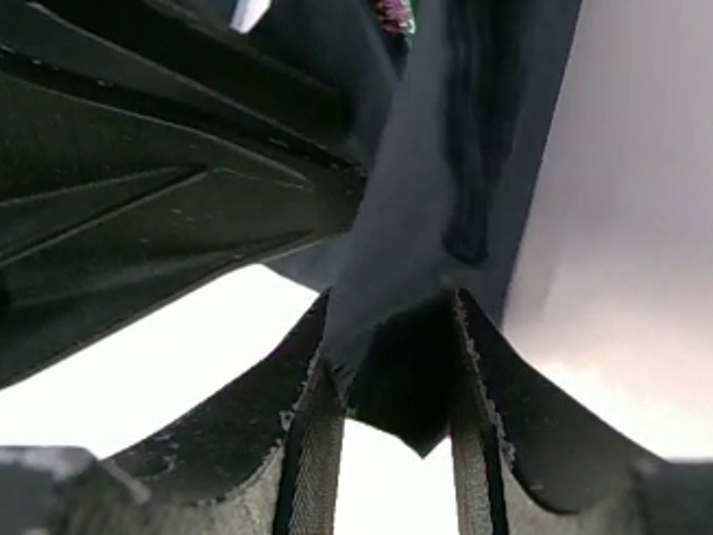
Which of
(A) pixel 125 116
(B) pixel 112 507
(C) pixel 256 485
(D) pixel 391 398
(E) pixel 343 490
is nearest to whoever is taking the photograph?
(B) pixel 112 507

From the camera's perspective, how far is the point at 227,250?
151 mm

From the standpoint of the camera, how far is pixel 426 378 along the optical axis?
147 millimetres

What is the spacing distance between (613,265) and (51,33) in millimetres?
97

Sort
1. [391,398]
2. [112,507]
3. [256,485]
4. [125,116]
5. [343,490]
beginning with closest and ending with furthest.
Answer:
1. [112,507]
2. [256,485]
3. [125,116]
4. [391,398]
5. [343,490]

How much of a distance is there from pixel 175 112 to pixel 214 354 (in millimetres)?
99

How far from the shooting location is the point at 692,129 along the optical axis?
0.444ft

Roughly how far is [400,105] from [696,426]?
0.246 ft

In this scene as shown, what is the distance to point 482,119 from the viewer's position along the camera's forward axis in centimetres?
15.3

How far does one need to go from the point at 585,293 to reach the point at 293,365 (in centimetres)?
6.5

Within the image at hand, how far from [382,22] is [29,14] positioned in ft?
0.228

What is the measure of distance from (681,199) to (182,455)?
0.095 metres

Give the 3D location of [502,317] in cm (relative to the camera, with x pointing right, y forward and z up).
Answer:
(2.8, 16.3, -0.9)

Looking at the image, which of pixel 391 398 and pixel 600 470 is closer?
pixel 600 470

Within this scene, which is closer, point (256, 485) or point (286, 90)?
point (256, 485)

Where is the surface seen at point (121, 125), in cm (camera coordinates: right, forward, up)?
(-3.4, 12.4, 2.1)

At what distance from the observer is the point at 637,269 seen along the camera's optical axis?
145 mm

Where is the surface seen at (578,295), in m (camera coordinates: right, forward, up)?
(0.040, 0.153, -0.005)

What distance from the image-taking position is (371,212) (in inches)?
5.67

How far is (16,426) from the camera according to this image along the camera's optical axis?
27.7 centimetres

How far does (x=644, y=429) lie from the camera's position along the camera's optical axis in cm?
15.0

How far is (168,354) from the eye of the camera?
8.90 inches

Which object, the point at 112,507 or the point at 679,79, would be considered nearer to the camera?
the point at 112,507
